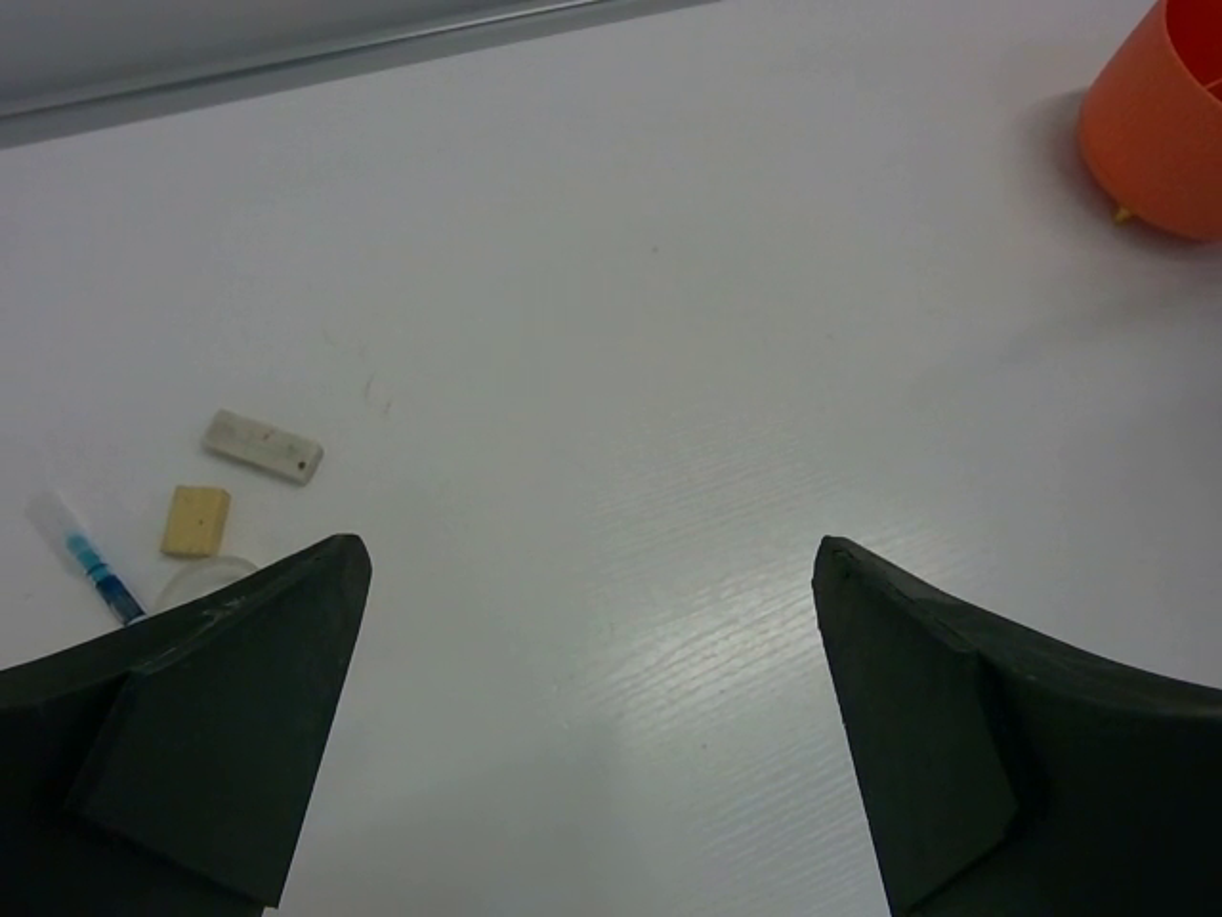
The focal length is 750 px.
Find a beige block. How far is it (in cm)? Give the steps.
Pixel: (197, 507)
Edge pixels: (188, 557), (204, 488)
Size in pixels = √((204 − 188)² + (557 − 488)²) = 71 px
True size ≈ 3.3 cm
Depth = focal length × true size / size in pixels = 750 × 3.3 / 71 = 34.9 cm
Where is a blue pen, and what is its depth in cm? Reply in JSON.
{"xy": [58, 524], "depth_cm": 34.6}
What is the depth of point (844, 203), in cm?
46.2
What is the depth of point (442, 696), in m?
0.334
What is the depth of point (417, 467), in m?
0.373
